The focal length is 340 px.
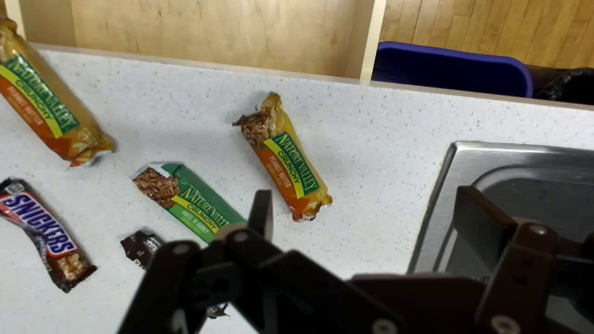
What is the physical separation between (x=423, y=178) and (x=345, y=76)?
0.180 m

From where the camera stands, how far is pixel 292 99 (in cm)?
31.2

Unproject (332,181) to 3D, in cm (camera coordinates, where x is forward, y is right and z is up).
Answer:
(34.7, 3.3, -1.9)

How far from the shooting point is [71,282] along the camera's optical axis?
346 millimetres

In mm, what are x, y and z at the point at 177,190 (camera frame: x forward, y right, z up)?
(316, -114, -26)

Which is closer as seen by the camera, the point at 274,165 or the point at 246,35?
the point at 274,165

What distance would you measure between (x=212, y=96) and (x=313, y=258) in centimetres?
20.9

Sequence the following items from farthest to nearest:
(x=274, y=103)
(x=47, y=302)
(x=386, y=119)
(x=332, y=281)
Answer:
1. (x=47, y=302)
2. (x=386, y=119)
3. (x=274, y=103)
4. (x=332, y=281)

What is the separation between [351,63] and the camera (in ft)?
1.355

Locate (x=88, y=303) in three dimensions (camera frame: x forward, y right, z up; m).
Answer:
(0.392, -0.244, -0.162)

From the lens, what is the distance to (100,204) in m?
0.343

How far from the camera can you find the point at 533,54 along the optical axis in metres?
1.169

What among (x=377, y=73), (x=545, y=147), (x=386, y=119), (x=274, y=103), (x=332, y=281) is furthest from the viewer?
(x=377, y=73)

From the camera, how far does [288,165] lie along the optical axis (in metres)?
0.308

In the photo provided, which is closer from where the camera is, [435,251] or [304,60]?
[435,251]

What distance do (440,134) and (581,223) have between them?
0.215 metres

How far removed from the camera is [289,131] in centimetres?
30.1

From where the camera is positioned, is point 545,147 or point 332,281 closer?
point 332,281

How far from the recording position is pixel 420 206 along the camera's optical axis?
0.366m

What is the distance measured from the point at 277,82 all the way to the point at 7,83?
214 millimetres

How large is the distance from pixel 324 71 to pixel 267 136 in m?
0.195

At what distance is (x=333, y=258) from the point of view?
38.7cm

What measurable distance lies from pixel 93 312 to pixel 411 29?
1119mm
